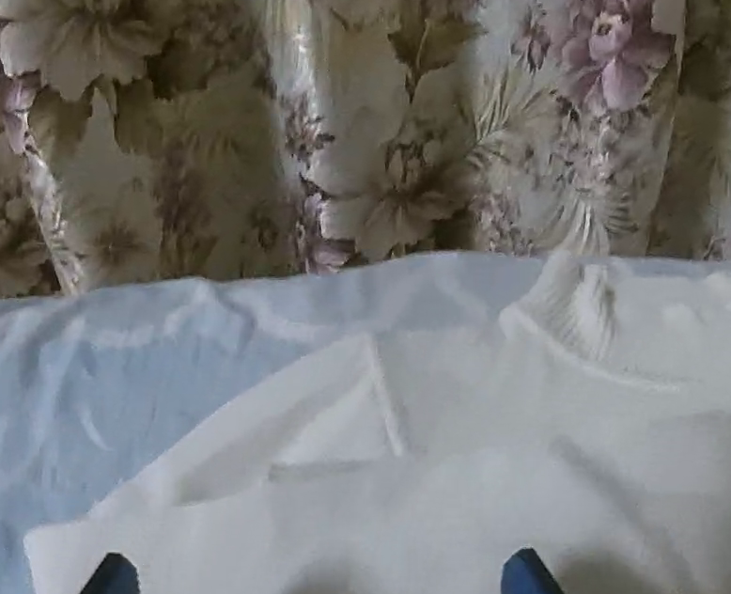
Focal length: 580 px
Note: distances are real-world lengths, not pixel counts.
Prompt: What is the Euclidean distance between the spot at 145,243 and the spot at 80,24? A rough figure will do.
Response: approximately 20 centimeters

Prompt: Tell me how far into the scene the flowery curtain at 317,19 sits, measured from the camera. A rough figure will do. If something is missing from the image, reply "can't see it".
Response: approximately 39 centimeters

